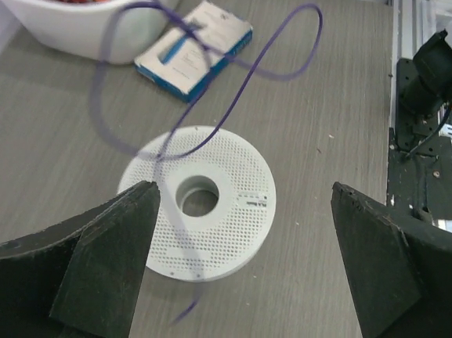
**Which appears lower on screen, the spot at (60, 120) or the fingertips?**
The fingertips

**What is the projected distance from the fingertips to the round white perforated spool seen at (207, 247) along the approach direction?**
0.063 meters

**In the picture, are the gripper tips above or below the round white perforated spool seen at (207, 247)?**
Above

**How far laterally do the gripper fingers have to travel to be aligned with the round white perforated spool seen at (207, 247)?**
Left: 0.047 meters

